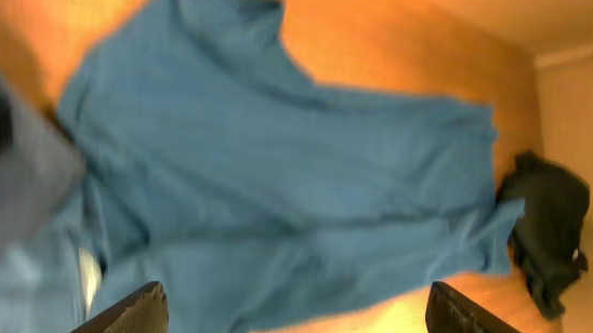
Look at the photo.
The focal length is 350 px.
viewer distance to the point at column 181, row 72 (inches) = 13.5
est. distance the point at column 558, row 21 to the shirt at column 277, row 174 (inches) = 25.8
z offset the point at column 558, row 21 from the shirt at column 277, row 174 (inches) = 10.8
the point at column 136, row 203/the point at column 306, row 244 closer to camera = point at column 136, row 203
